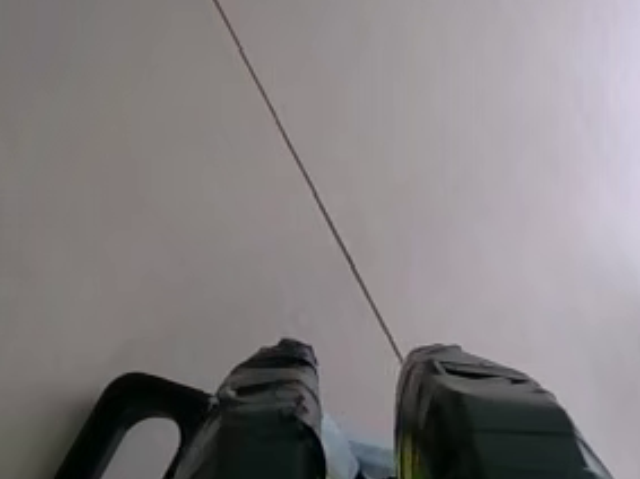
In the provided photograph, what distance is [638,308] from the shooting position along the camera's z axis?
0.392 m

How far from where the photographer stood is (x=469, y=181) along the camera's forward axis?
35.5 centimetres

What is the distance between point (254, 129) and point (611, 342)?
0.586 ft

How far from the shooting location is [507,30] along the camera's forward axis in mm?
393

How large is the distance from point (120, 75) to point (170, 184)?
38mm

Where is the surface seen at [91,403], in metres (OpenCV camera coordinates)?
(-0.066, 0.047, 0.250)

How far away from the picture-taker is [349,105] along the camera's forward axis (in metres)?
0.332

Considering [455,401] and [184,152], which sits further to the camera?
[184,152]

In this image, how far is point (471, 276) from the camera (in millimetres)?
343

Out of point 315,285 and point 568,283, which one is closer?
point 315,285

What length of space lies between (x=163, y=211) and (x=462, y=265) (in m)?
0.121

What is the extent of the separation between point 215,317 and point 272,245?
3.4 centimetres

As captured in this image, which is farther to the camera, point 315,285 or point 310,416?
point 315,285

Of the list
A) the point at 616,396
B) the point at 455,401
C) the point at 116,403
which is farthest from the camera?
the point at 616,396

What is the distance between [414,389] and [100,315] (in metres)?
0.187

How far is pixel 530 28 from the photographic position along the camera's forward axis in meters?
0.402

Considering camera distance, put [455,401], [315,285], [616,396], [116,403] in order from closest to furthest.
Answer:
[455,401]
[116,403]
[315,285]
[616,396]

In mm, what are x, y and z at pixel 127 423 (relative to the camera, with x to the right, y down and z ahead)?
(-54, 52, 244)

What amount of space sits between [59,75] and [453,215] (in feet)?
0.508

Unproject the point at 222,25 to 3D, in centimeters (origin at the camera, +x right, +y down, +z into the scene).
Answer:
(-3.4, -7.3, 31.1)

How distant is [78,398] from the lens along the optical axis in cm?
24.8

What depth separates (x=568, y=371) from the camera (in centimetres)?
35.8

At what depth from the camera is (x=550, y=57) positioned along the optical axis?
0.404 m
